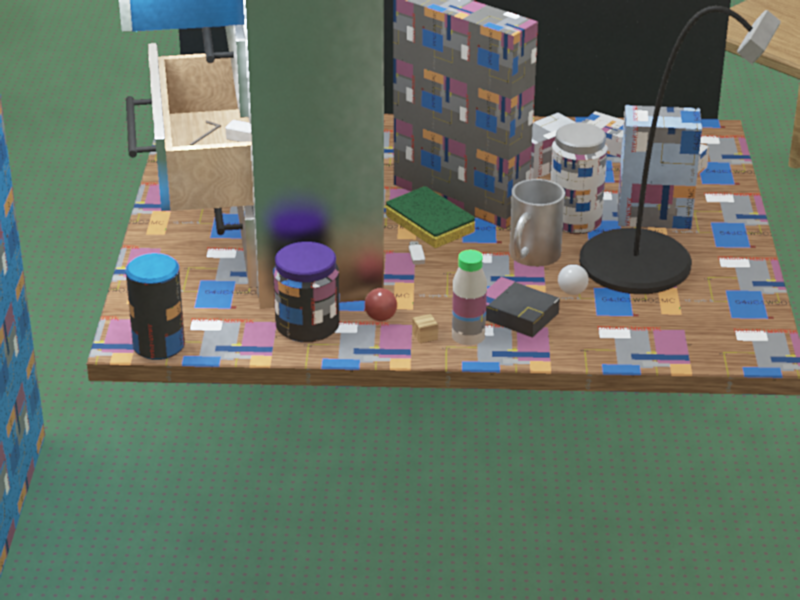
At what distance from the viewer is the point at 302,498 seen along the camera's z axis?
307.4cm

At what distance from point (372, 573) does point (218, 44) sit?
3.036 ft

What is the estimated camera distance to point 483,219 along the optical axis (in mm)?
2561

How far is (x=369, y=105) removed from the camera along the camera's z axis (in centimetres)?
223.4

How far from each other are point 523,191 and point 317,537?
80.9 cm

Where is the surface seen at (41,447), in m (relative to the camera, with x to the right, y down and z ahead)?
(-0.630, 0.259, 3.188)

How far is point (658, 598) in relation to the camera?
287.1 cm

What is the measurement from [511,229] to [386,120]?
43.2 cm

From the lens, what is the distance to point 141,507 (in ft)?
10.016

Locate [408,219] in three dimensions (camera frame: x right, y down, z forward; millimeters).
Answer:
(12, -112, 2525)

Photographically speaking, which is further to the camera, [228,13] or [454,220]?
[454,220]

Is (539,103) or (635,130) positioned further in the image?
(539,103)

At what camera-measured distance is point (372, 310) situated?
7.636 feet

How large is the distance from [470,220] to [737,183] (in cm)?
42.3

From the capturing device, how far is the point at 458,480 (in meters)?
3.115

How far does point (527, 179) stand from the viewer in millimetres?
2542
